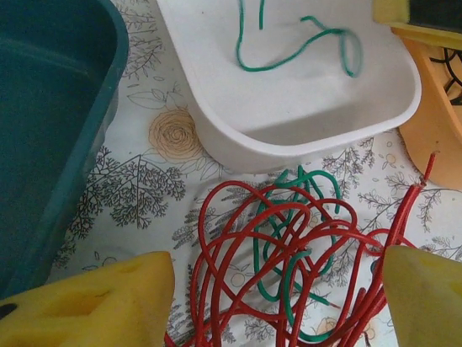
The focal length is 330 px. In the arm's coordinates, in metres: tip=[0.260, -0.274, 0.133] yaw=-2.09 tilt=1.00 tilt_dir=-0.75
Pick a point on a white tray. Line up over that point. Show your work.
White tray: at (278, 115)
Spot straight below the gripper: (217, 295)
Error right in the image ≈ 0.040 m
Error up in the image ≈ 0.130 m
Image right, in the arm's axes = (cos(yaw), sin(yaw)) = (cos(-2.09), sin(-2.09)) = (-0.496, -0.868)
Image up, in the arm's axes = (-sin(yaw), cos(yaw)) = (0.868, -0.496)
Move = error right * image right + error up * image up = 0.040 * (-0.496, -0.868) + 0.130 * (0.868, -0.496) = (0.093, -0.099) m
New position = tip + move = (0.260, -0.274) + (0.093, -0.099) = (0.353, -0.373) m
Length of the move = sqrt(0.093^2 + (-0.099)^2) = 0.136 m
Lined up already (within 0.02 m)? 0.136 >= 0.02, so no
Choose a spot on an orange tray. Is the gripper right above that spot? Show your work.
Orange tray: at (446, 152)
Spot straight below the gripper: (217, 295)
Error right in the image ≈ 0.155 m
Error up in the image ≈ 0.094 m
Image right, in the arm's axes = (cos(yaw), sin(yaw)) = (cos(-2.09), sin(-2.09)) = (-0.496, -0.868)
Image up, in the arm's axes = (-sin(yaw), cos(yaw)) = (0.868, -0.496)
Move = error right * image right + error up * image up = 0.155 * (-0.496, -0.868) + 0.094 * (0.868, -0.496) = (0.005, -0.181) m
New position = tip + move = (0.260, -0.274) + (0.005, -0.181) = (0.265, -0.455) m
Length of the move = sqrt(0.005^2 + (-0.181)^2) = 0.181 m
Lined up (within 0.02 m)? 0.181 >= 0.02, so no
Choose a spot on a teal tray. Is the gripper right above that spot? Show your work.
Teal tray: at (50, 94)
Spot straight below the gripper: (217, 295)
Error right in the image ≈ -0.114 m
Error up in the image ≈ 0.115 m
Image right, in the arm's axes = (cos(yaw), sin(yaw)) = (cos(-2.09), sin(-2.09)) = (-0.496, -0.868)
Image up, in the arm's axes = (-sin(yaw), cos(yaw)) = (0.868, -0.496)
Move = error right * image right + error up * image up = -0.114 * (-0.496, -0.868) + 0.115 * (0.868, -0.496) = (0.156, 0.042) m
New position = tip + move = (0.260, -0.274) + (0.156, 0.042) = (0.416, -0.232) m
Length of the move = sqrt(0.156^2 + 0.042^2) = 0.162 m
Lined up (within 0.02 m)? 0.162 >= 0.02, so no
